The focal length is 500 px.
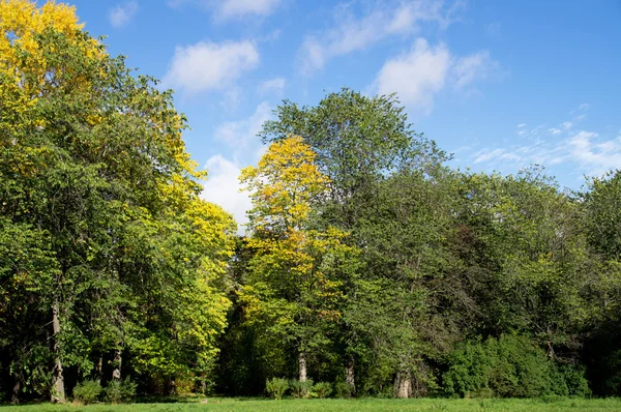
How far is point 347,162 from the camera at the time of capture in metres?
30.9

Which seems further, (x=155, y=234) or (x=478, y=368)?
(x=478, y=368)

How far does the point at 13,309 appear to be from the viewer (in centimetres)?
2089

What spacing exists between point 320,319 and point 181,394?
55.1 feet

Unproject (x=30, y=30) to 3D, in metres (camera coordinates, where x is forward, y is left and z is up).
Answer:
(21.58, 11.99, 7.51)

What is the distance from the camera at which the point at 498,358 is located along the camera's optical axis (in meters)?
28.1

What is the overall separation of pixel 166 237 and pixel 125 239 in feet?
6.08

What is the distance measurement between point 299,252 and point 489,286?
564 inches

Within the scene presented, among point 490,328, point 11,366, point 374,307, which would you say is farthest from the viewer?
point 490,328

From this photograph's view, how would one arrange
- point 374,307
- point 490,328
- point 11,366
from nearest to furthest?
point 11,366 < point 374,307 < point 490,328

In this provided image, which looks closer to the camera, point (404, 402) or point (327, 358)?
point (404, 402)

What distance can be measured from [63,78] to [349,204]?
16743 millimetres

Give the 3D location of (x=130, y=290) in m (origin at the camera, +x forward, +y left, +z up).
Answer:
(20.23, 7.21, -3.39)

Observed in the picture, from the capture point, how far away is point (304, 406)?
18578mm

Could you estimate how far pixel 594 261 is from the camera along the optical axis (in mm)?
31969

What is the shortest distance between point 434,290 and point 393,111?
11854mm

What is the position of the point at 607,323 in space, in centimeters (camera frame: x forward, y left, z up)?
(2912, -1714, -679)

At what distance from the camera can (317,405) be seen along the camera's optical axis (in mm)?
18891

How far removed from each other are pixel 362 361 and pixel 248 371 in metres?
12.5

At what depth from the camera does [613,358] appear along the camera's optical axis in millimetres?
27953

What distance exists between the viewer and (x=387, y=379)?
109 feet

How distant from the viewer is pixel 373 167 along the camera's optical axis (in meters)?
31.4

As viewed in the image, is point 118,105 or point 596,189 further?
point 596,189
